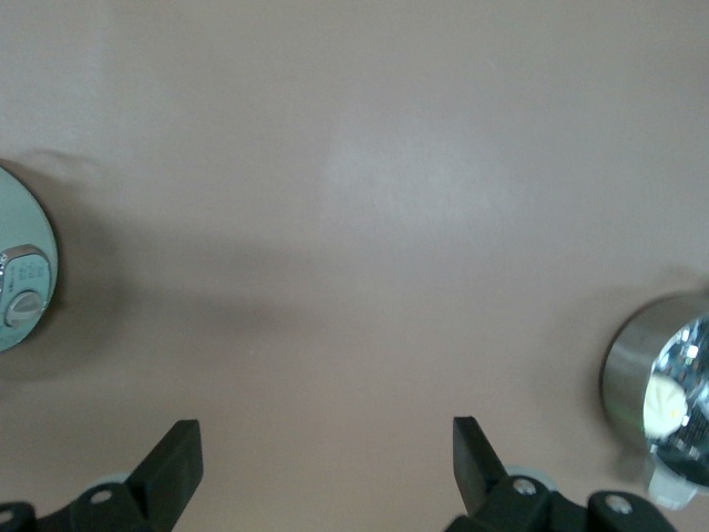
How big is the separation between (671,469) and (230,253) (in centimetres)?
60.6

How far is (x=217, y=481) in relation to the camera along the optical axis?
56.6cm

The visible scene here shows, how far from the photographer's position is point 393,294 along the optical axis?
1.794ft

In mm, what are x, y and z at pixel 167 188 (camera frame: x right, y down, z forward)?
(-227, -95, 513)

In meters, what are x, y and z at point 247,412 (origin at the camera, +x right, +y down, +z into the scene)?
(-0.142, 0.189, 0.556)

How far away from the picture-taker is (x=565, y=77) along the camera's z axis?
521mm

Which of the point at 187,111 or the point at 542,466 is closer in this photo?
the point at 187,111

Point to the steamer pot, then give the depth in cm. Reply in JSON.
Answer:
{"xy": [653, 382], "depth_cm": 52.8}

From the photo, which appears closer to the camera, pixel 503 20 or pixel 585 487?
pixel 503 20

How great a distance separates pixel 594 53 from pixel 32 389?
0.813 meters

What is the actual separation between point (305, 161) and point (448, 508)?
0.504 m

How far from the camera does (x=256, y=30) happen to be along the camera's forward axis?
0.494 metres

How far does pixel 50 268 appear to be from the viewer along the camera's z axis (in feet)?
1.555

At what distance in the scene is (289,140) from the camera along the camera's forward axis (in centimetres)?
51.4

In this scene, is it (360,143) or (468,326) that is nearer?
(360,143)

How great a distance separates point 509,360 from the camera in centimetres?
56.7

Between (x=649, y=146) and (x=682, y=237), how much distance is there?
12.8 cm

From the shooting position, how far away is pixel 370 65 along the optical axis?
1.664 ft
